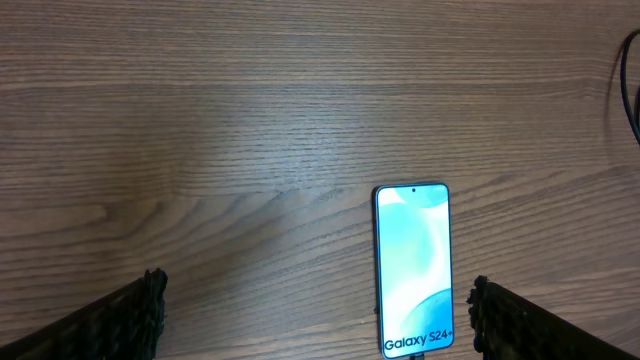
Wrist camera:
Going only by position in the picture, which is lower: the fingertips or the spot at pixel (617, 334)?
the spot at pixel (617, 334)
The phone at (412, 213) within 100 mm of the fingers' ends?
no
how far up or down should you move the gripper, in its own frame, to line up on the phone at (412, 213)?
down: 85 mm
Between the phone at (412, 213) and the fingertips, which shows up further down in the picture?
the fingertips
